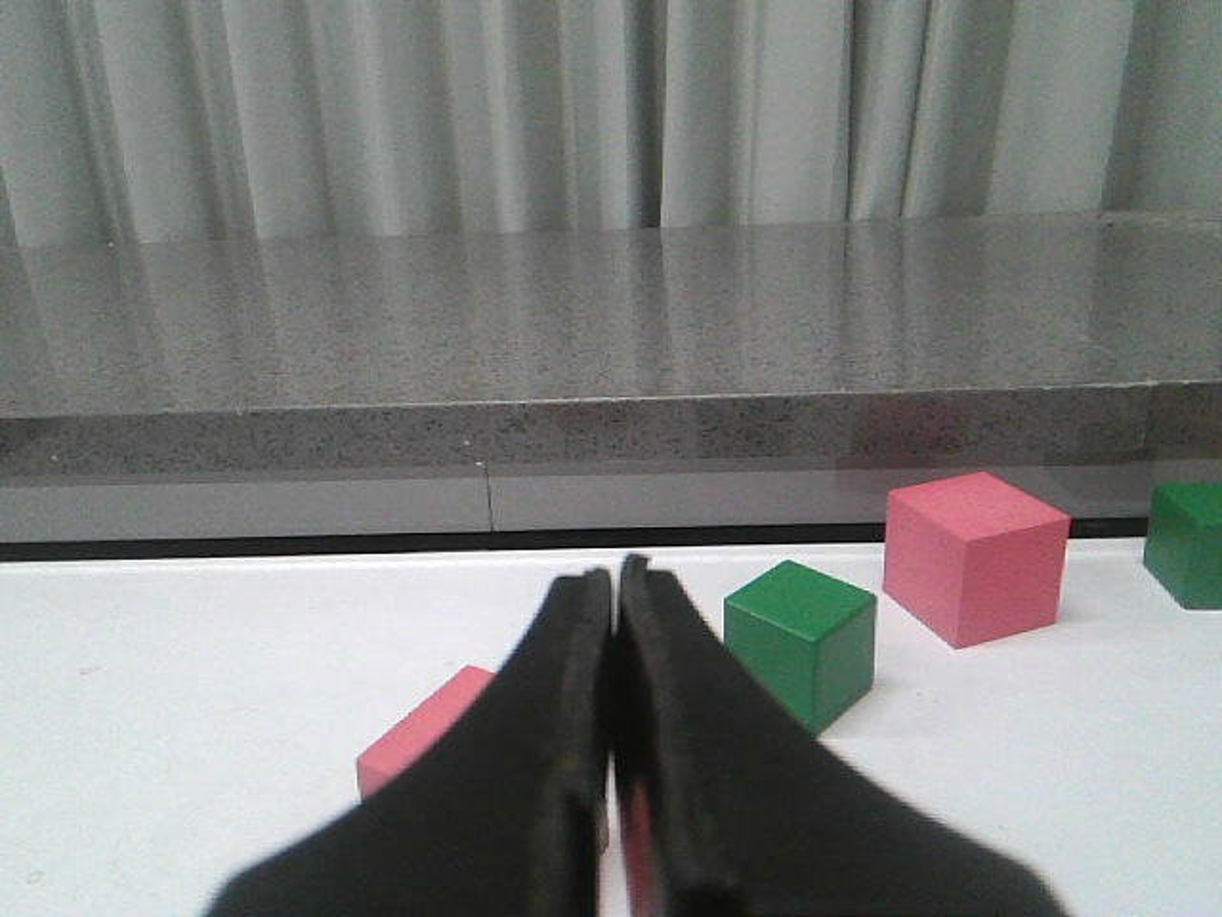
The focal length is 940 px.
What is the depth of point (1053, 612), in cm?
46.8
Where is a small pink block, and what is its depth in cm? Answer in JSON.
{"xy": [430, 719], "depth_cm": 33.1}
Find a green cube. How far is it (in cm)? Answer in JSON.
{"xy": [802, 642], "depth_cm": 38.9}
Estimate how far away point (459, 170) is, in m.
1.102
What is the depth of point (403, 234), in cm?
108.7
